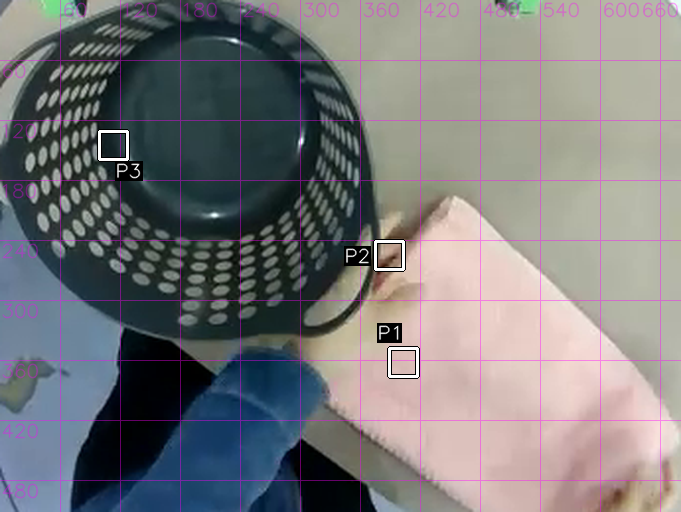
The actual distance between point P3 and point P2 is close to 0.282 m.
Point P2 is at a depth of 0.695 m.
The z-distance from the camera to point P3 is 0.622 m.
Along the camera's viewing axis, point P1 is 0.719 m out.
